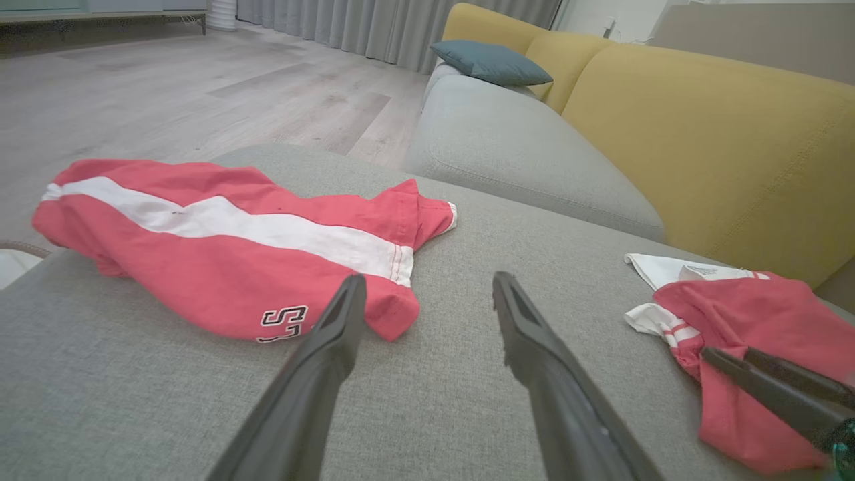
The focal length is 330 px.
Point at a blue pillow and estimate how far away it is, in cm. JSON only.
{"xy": [490, 61], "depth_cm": 152.6}
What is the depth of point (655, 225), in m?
0.68
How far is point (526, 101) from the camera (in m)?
1.28
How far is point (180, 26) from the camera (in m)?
2.38
